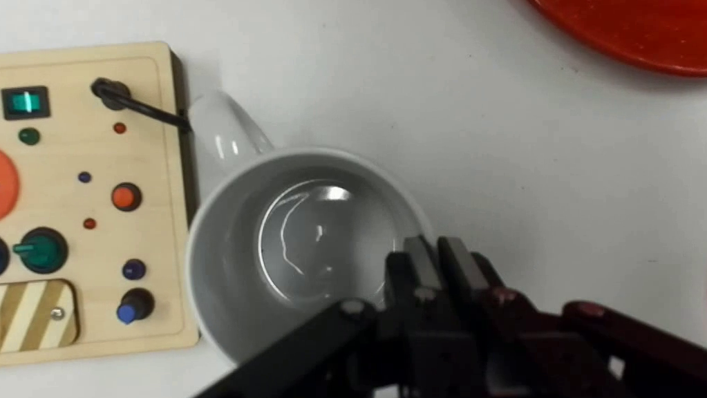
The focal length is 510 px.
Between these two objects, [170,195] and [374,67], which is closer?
[170,195]

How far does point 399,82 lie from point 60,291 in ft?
0.68

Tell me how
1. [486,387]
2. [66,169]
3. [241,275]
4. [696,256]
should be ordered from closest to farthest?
[486,387]
[241,275]
[66,169]
[696,256]

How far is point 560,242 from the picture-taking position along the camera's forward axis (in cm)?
29.0

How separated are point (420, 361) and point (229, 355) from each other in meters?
0.10

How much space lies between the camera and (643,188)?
0.959 feet

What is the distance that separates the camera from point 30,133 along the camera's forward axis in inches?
9.69

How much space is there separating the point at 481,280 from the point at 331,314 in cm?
4.7

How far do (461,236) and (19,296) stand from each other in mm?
233

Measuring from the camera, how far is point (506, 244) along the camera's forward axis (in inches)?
11.33

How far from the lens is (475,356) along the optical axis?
98 mm

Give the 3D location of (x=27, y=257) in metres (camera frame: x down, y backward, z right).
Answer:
(0.029, -0.246, -0.162)

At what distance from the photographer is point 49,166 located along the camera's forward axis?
0.25m

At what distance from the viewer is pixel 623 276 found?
0.960 feet

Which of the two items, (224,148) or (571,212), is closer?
(224,148)

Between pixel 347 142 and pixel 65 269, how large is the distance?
15.9 centimetres

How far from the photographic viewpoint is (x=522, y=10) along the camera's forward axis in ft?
0.94

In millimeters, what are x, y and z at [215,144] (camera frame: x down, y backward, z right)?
(-23, -208, -57)

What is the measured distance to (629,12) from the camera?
27.5cm

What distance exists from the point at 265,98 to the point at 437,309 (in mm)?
188

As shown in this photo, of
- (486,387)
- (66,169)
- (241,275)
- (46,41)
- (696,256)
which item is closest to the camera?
(486,387)

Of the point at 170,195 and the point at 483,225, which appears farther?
the point at 483,225

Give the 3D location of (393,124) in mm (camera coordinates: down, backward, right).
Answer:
(-41, -282, 22)
